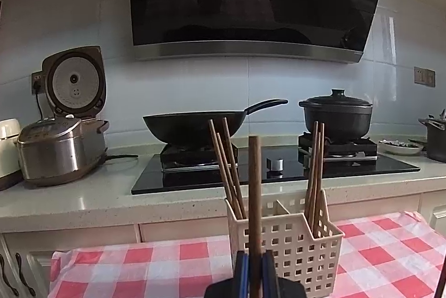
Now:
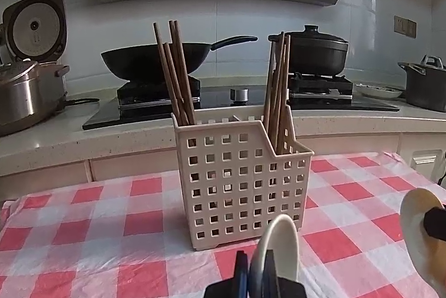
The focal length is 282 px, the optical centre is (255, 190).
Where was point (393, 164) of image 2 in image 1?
[413, 225]
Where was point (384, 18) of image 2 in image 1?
[404, 70]
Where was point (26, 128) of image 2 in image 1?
[70, 182]
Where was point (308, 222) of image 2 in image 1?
[338, 287]
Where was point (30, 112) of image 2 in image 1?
[74, 168]
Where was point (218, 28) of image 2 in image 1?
[250, 90]
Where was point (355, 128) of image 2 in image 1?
[379, 194]
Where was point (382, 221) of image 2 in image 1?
[401, 283]
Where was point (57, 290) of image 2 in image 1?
out of view
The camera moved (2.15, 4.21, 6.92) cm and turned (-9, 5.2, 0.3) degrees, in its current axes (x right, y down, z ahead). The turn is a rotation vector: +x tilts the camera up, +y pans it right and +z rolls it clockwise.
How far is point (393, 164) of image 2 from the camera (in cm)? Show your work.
In image 1: (413, 225)
Lens distortion: too large to triangulate
Depth ≈ 58.0 cm
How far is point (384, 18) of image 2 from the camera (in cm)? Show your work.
In image 1: (404, 70)
Lens distortion: too large to triangulate
Depth ≈ 110.5 cm
